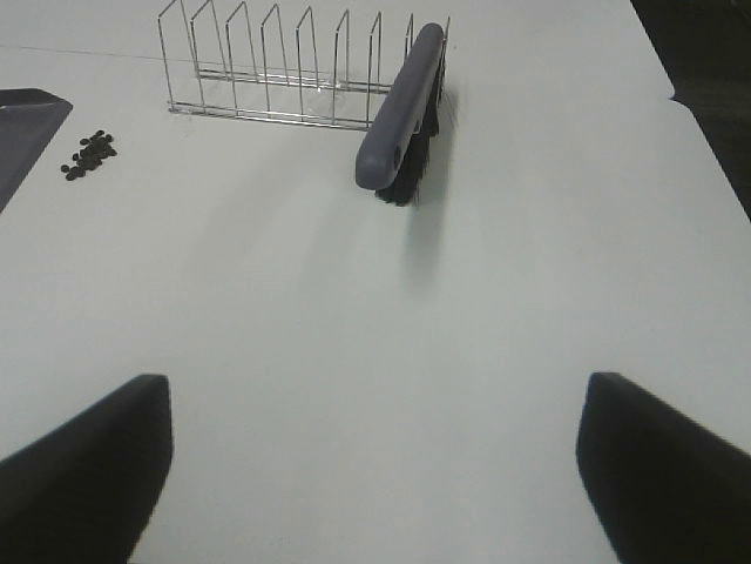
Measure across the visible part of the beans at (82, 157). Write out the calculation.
True size ~ 6.3 cm
Opposite edges: (63, 172), (112, 137)
Size in pixels = sqrt((112 - 63)**2 + (172 - 137)**2) = 60 px
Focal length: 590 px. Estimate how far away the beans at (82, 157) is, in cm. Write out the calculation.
Depth = focal length * true size / size in pixels = 590 * 6.3 / 60 = 62.0 cm
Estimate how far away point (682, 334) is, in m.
0.465
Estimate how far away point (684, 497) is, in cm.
8.7
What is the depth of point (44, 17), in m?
0.803
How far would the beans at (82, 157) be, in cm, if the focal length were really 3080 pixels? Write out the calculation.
Depth = focal length * true size / size in pixels = 3080 * 6.3 / 60 = 323.4 cm
